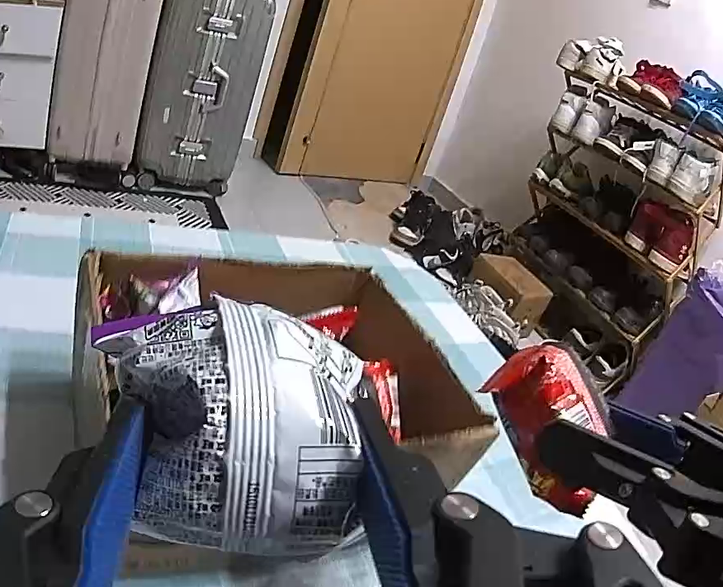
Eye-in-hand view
**What is the Euclidean distance between the shoe rack at <642, 172> and the open cardboard box at <436, 353>?**
Close to 1.75 m.

**Which lies at the greater depth: the open cardboard box at <436, 353> or the shoe rack at <642, 172>?**
The shoe rack lies farther out.

**Distance of the spot at pixel <113, 182> from camera < 3 m?**
yes

**Estimate the distance between the camera and the spot at pixel <7, 272>.**
0.45 m.

**From where this photo was taken, how far away is the spot at pixel <575, 130>?**
It's 1.98 m away.

**For this image, determine the depth of the spot at pixel <366, 225>.**
Somewhere near 2.69 m.

**distance camera the spot at pixel <461, 244>**
2.53 m.

**Tell me how far into the scene the spot at pixel <257, 12> sits, measured from the camera.**
It's about 1.77 m away.

